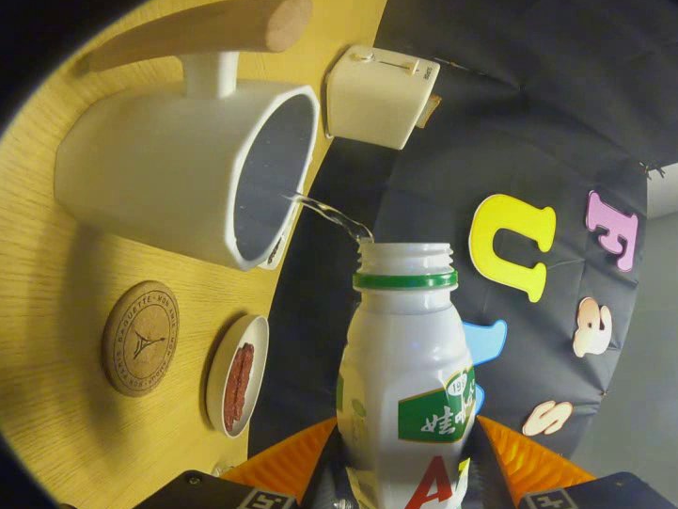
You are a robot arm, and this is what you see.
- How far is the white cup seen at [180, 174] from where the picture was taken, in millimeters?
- 93mm
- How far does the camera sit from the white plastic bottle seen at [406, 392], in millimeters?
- 88mm
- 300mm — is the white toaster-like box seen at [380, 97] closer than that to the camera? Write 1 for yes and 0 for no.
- 0
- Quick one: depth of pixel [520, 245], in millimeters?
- 908mm
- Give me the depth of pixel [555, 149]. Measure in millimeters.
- 998mm
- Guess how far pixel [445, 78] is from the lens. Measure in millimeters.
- 996mm
